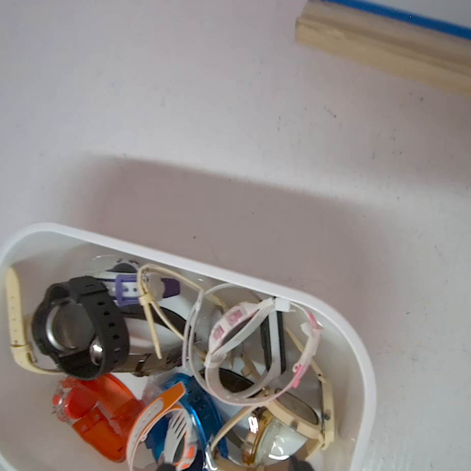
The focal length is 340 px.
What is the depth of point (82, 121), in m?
0.268
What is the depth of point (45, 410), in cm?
28.4
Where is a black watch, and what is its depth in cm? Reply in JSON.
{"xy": [77, 319], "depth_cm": 23.8}
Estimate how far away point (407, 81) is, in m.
0.205
